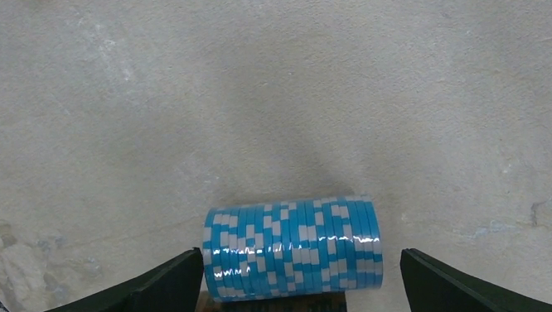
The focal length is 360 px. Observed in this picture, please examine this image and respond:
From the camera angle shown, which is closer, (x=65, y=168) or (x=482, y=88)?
(x=482, y=88)

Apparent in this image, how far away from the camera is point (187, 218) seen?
177 mm

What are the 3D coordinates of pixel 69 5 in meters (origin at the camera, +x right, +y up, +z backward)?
(-0.088, 0.064, -0.162)

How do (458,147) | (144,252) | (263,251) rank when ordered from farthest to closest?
1. (144,252)
2. (458,147)
3. (263,251)

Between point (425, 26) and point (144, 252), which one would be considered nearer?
point (425, 26)

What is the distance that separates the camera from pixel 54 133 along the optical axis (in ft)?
0.57

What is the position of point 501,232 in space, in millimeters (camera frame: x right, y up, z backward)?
(110, -38, -165)

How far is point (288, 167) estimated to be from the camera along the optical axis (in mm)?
168

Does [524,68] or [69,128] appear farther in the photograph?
[69,128]

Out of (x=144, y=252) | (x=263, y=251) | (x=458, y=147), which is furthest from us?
(x=144, y=252)

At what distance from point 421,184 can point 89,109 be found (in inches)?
6.16

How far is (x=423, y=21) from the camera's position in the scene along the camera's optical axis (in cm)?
15.0

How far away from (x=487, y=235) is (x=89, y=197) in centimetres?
19.4

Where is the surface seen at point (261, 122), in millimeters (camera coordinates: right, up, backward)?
(-6, 15, -165)

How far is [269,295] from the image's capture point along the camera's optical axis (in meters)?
0.14

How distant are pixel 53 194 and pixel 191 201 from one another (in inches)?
2.61

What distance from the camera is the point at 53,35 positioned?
165mm

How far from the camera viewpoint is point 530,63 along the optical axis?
14.9cm

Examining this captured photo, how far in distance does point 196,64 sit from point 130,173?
6.0 cm

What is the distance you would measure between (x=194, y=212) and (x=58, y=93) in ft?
0.26

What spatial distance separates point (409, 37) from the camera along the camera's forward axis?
15.2 cm

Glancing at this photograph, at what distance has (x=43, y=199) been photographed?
18.1 cm

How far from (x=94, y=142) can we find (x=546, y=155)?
0.21 m
